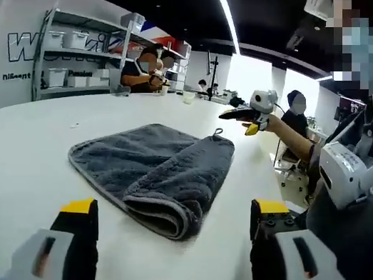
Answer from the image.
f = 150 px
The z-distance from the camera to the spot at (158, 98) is 1310 millimetres.
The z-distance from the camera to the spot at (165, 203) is 154 millimetres.
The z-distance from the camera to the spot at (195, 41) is 5435 millimetres.
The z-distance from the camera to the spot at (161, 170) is 230 millimetres.
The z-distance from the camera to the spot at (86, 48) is 2120 millimetres.
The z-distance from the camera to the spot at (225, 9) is 2094 millimetres.
